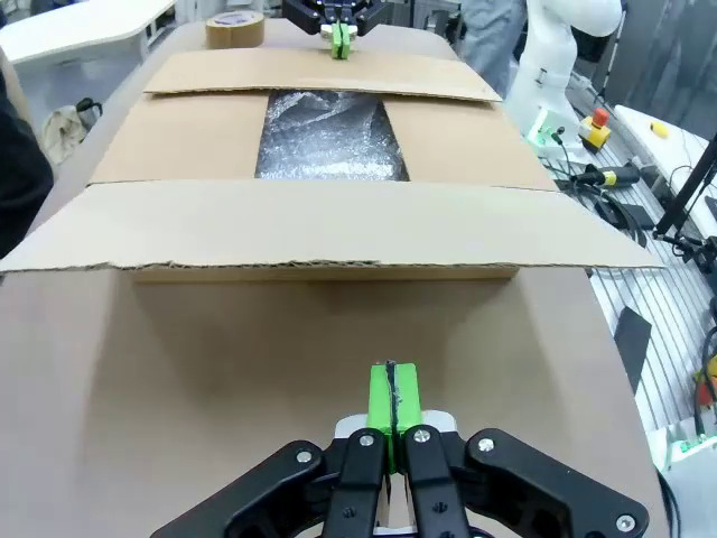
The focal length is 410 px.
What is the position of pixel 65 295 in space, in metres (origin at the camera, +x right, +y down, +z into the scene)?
(-0.258, 0.020, 0.296)

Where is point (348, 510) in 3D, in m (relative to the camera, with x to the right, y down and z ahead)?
(-0.002, 0.053, 0.081)

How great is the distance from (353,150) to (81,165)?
0.349 m

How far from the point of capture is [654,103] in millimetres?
2732

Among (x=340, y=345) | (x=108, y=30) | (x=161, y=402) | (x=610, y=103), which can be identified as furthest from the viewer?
(x=610, y=103)

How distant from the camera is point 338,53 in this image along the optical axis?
0.384 meters

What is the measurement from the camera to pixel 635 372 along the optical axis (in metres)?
0.467

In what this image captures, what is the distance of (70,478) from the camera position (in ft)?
0.679

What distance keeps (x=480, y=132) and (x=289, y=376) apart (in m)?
0.256

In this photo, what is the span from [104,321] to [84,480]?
0.433ft

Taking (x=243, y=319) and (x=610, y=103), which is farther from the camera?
(x=610, y=103)

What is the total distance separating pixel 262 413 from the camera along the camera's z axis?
0.265 meters

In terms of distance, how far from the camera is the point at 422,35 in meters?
0.788

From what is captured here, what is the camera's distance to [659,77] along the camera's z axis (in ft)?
8.480

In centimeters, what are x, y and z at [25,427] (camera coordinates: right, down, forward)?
(-25.2, 11.8, 21.9)

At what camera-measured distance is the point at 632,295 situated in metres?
0.578

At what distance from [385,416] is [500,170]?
0.243 m

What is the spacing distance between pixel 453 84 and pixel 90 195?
13.50 inches

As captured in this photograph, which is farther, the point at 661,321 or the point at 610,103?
the point at 610,103

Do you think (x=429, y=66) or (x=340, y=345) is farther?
(x=429, y=66)

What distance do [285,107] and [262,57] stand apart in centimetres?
10.6

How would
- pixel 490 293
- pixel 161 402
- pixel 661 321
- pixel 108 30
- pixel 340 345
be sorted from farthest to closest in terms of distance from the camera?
pixel 108 30 > pixel 661 321 > pixel 490 293 > pixel 340 345 > pixel 161 402

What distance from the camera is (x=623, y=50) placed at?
273.5cm
